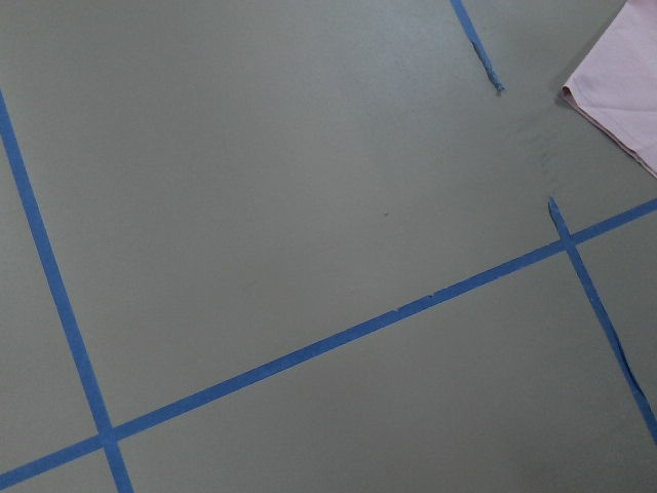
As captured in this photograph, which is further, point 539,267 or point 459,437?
point 539,267

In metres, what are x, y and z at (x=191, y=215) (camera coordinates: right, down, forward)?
(-0.110, -0.027, 0.382)

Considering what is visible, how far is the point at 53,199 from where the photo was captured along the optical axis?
0.370 m

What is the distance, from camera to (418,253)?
0.401m

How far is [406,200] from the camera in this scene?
40.8 cm

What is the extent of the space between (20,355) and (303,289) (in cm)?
21.4

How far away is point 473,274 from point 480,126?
134 mm

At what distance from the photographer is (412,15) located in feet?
1.436

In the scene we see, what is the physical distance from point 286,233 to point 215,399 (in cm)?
13.9

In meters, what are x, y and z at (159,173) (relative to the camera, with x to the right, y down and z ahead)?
(-0.136, -0.061, 0.384)

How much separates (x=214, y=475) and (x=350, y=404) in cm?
11.4

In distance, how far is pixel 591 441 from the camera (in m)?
0.394

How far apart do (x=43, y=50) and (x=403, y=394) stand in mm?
404

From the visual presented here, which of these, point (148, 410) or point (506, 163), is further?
point (506, 163)

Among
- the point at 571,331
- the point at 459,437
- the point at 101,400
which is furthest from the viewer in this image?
the point at 571,331

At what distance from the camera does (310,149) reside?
0.404 m

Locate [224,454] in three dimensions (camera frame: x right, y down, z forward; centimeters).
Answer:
(-7.8, 15.3, 35.7)

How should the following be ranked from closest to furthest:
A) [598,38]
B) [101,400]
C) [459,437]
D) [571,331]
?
1. [101,400]
2. [459,437]
3. [571,331]
4. [598,38]

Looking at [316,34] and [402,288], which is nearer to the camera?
[402,288]

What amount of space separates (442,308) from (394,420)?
0.321 ft

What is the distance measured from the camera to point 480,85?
17.12 inches

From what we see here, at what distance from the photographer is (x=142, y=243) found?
37.3 centimetres

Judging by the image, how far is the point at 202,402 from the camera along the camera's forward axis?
1.183 feet
